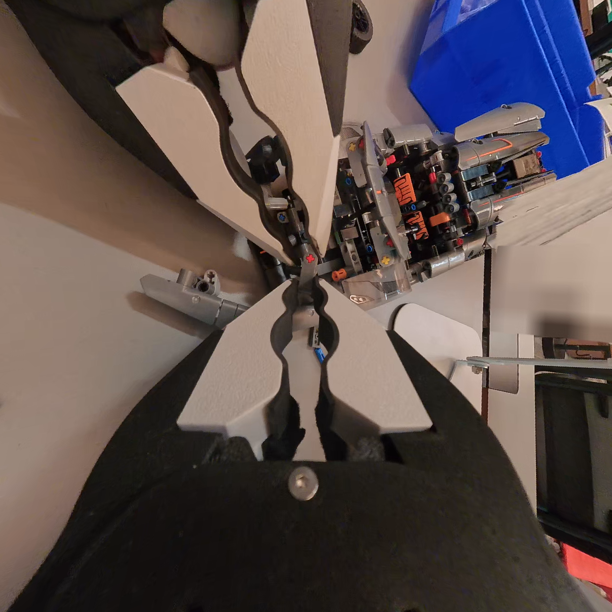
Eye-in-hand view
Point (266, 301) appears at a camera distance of 0.110m.
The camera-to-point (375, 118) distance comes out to 0.256m.
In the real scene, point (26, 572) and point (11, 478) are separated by 0.039m, point to point.
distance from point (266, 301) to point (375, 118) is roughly 0.251m
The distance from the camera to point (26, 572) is 0.106m.
